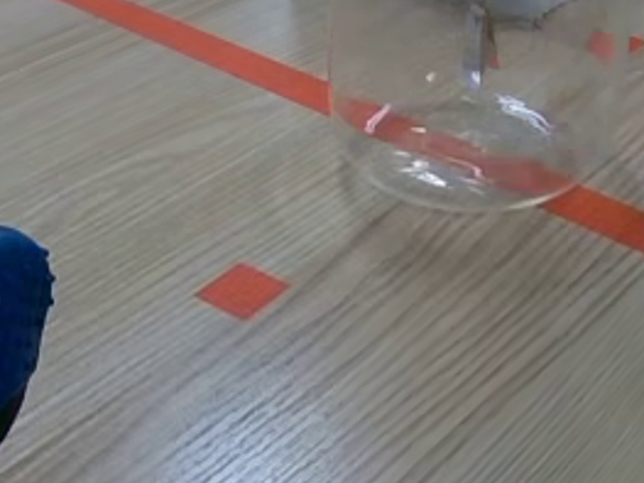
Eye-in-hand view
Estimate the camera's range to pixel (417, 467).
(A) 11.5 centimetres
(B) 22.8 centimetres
B
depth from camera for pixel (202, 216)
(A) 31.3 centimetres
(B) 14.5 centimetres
A
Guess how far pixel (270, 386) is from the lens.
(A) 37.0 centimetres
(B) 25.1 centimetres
B
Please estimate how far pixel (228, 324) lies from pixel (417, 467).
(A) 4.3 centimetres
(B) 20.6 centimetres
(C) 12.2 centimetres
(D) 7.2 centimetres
D
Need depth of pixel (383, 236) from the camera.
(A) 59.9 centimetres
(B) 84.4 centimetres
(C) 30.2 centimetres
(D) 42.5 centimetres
C
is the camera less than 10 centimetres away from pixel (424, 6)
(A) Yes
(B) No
B
